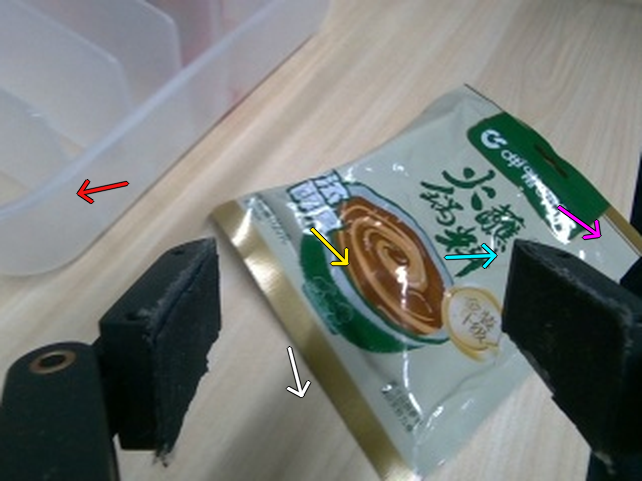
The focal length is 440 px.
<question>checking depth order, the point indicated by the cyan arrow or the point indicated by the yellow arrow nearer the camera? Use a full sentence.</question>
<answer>In the depth comparison of the point indicated by the cyan arrow and the point indicated by the yellow arrow, the closer one is the point indicated by the yellow arrow.</answer>
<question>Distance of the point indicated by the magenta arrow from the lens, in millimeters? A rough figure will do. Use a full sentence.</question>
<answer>The depth of the point indicated by the magenta arrow is 210 mm.</answer>
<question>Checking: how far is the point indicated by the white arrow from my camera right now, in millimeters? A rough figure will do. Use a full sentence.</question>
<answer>The point indicated by the white arrow sits 153 mm from the camera.</answer>
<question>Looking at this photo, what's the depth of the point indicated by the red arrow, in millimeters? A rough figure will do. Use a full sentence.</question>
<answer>The distance between the lens and the point indicated by the red arrow is 131 mm.</answer>
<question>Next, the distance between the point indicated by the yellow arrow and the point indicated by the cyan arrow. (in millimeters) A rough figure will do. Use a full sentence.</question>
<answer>As the crow flies, the point indicated by the yellow arrow to the point indicated by the cyan arrow is 72 mm.</answer>
